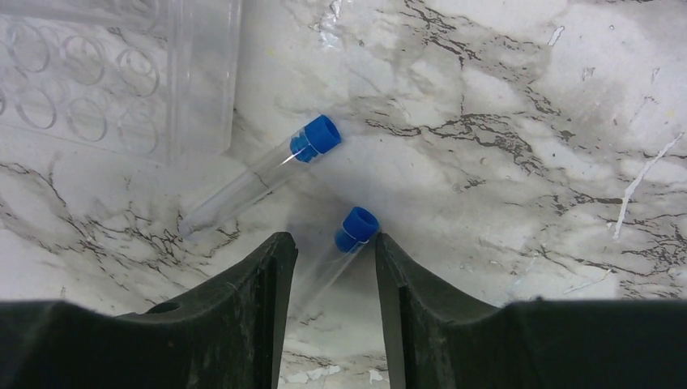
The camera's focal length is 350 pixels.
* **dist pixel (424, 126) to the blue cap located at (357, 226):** 4.7 centimetres.
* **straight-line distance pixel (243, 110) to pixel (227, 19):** 3.3 centimetres.
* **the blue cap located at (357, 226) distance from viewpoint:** 14.3 centimetres.
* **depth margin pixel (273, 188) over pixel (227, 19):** 2.1 centimetres.
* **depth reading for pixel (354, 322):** 16.9 centimetres.
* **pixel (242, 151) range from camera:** 14.7 centimetres.
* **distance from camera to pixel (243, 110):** 14.1 centimetres.
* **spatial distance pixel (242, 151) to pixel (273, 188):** 2.0 centimetres.
